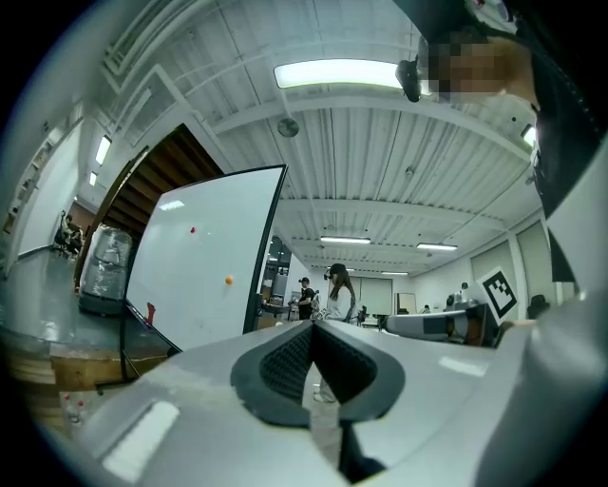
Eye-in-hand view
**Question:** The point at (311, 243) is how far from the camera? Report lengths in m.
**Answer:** approximately 4.066 m

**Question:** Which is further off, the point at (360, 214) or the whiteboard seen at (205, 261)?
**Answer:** the point at (360, 214)

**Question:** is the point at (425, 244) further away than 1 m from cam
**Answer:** yes

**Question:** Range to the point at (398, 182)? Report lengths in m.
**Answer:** approximately 1.842 m

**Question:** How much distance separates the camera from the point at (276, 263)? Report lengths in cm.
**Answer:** approximately 454.4 cm

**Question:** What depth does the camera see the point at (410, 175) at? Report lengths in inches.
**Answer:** approximately 65.8 in

